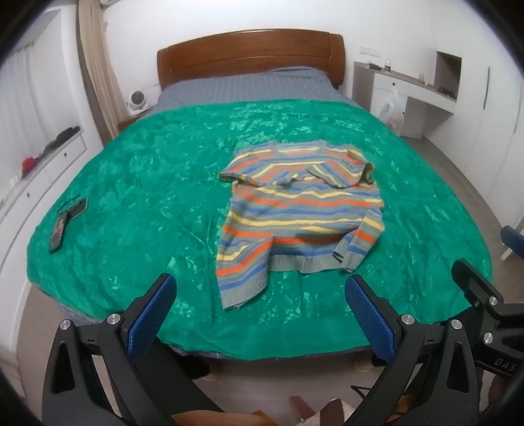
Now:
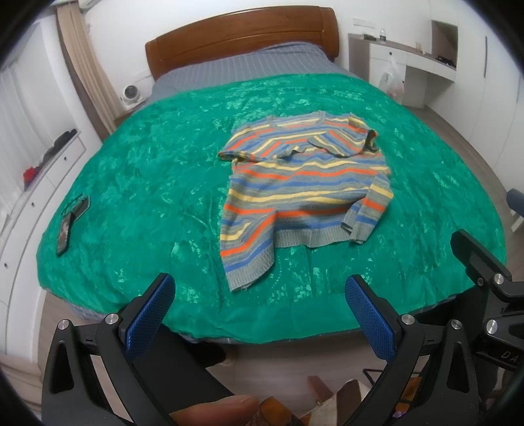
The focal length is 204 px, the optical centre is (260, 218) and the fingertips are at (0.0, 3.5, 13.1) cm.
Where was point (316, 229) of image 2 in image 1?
[309, 256]
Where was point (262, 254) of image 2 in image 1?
[257, 276]
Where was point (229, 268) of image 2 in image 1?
[224, 287]
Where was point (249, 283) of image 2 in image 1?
[242, 302]
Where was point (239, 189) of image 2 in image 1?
[239, 212]
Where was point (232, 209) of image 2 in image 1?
[230, 230]
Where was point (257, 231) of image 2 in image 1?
[253, 254]
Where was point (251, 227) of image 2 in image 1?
[247, 249]
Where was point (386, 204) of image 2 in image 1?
[377, 236]
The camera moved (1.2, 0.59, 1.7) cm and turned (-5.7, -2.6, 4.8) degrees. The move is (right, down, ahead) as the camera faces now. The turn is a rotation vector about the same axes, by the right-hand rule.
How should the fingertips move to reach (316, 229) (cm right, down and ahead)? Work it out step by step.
In image 1: (309, 256)
Lens distortion: small
Without the rotation = (309, 256) rotated by (5.7, 2.6, -4.8) degrees = (320, 231)
Shift in x = 320 - 316 = 4 px, too small to triangulate
Depth ≈ 31.6 cm
Right of the camera ≈ 9.1 cm
Down from the camera ≈ 1.7 cm
Offset = (right, down, depth) - fingertips = (9.1, 1.7, 31.6) - (0.0, 3.5, 13.1) = (9.1, -1.8, 18.5) cm
Between the fingers? no
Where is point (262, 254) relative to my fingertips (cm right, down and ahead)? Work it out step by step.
In image 1: (257, 276)
Lens distortion: small
Without the rotation = (257, 276) rotated by (5.7, 2.6, -4.8) degrees = (270, 254)
Shift in x = 270 - 262 = 8 px, too small to triangulate
Depth ≈ 29.8 cm
Right of the camera = (x - centre x) * depth / focal length = (262 - 260) * 29.8 / 204 = 0.3 cm
Down from the camera = (y - centre y) * depth / focal length = (254 - 218) * 29.8 / 204 = 5.3 cm
Offset = (right, down, depth) - fingertips = (0.3, 5.3, 29.8) - (0.0, 3.5, 13.1) = (0.3, 1.8, 16.7) cm
Between the fingers? no
